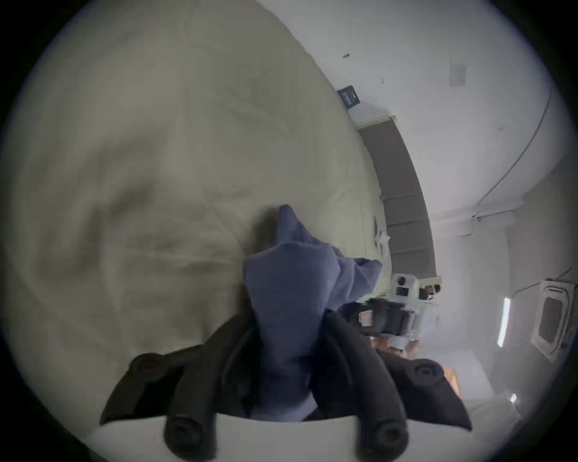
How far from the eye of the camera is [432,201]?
221.6 centimetres

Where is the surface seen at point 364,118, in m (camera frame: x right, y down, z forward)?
(0.578, -0.875, 1.056)

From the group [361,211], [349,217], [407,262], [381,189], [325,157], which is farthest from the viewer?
[381,189]

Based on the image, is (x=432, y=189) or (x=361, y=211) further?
(x=432, y=189)

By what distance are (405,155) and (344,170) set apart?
85.3cm

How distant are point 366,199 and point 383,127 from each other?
33.56 inches

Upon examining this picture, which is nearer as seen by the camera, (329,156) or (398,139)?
(329,156)

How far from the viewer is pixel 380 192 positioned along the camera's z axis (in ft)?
2.985

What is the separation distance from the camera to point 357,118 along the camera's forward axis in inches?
41.85

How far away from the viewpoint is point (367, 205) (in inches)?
23.74

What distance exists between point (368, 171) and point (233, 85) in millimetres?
840

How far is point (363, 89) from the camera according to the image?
80.8 cm

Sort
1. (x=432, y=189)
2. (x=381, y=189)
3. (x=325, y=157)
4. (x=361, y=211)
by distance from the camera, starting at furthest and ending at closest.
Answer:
(x=432, y=189)
(x=381, y=189)
(x=361, y=211)
(x=325, y=157)

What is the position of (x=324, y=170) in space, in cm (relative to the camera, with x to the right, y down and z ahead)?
(6.2, -10.8, 28.2)

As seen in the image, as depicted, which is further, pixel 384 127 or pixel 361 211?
pixel 384 127

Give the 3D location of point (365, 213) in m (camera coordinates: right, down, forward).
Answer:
(0.265, -0.065, 0.554)

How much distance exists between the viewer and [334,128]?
419mm

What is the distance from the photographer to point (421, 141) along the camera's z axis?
1188 mm

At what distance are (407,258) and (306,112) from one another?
90.2cm

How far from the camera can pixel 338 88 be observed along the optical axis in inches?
32.40

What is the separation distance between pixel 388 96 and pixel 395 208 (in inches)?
32.45

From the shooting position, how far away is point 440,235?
298.0cm

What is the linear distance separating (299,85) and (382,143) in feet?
3.265
